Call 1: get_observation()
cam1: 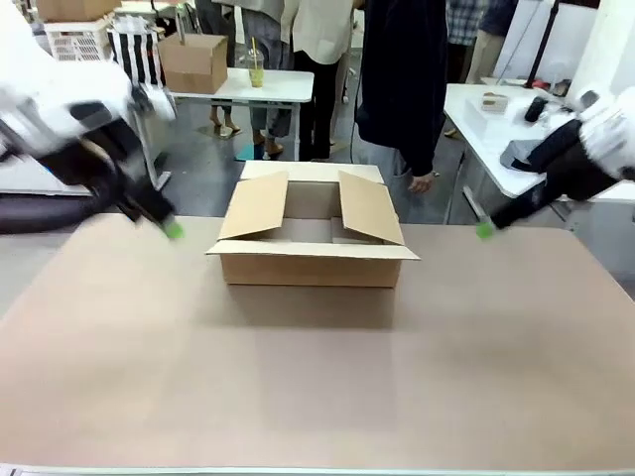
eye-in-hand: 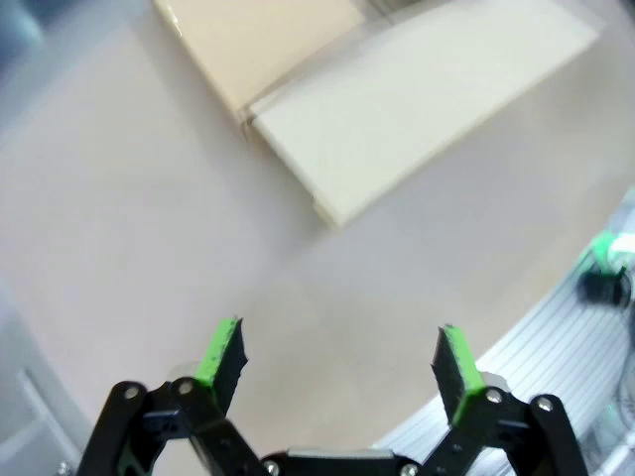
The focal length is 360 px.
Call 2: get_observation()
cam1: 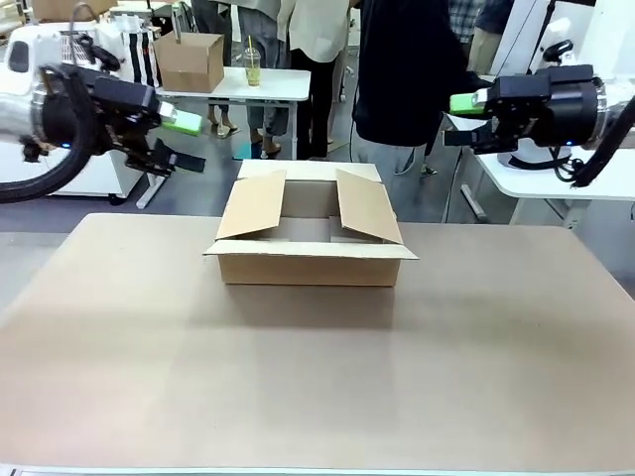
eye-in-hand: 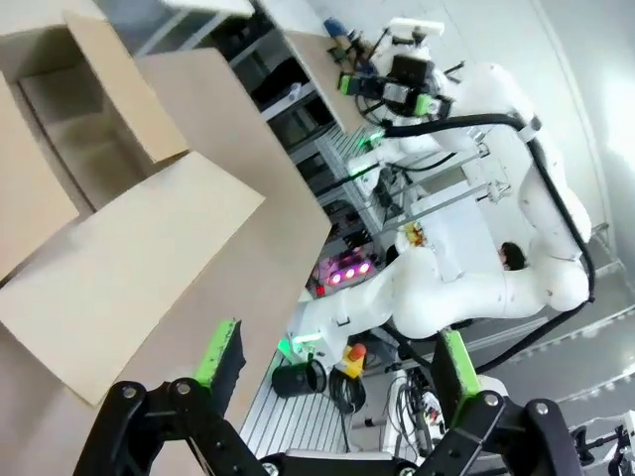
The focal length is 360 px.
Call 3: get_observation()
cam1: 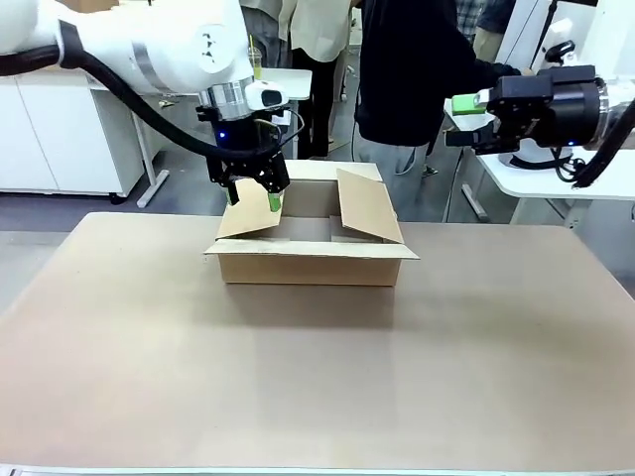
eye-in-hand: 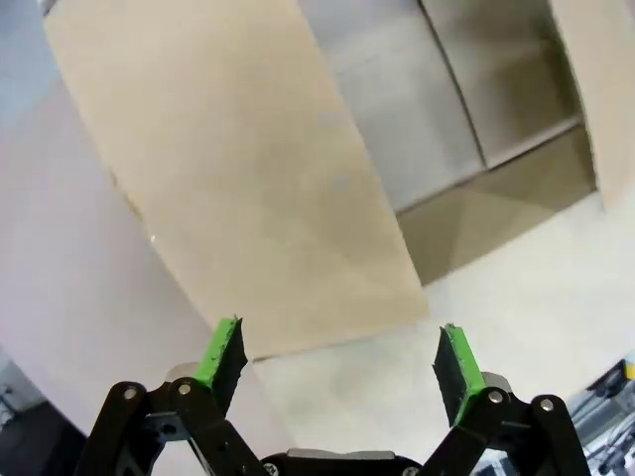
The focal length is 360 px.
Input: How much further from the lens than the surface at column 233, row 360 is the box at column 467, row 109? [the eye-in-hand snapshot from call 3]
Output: 141 mm
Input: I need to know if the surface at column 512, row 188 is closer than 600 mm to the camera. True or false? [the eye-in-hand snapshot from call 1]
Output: true
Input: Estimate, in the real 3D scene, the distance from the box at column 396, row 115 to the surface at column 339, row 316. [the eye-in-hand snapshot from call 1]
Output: 225 mm
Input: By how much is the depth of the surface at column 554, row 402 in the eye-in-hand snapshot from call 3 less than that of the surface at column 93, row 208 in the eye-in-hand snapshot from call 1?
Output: 276 mm
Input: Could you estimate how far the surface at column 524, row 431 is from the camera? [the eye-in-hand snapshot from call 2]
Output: 83 mm
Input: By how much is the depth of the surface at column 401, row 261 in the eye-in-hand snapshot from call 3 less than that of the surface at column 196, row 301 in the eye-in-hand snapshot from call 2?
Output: 356 mm
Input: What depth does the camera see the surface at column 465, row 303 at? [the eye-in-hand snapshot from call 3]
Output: 205 mm
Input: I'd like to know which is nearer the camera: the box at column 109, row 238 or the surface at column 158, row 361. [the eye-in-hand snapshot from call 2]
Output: the box at column 109, row 238
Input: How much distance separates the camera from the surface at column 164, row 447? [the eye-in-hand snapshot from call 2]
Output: 371 mm
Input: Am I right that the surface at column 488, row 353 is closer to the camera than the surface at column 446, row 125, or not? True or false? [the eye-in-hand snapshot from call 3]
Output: true
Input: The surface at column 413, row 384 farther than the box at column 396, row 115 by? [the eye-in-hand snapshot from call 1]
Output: 137 mm
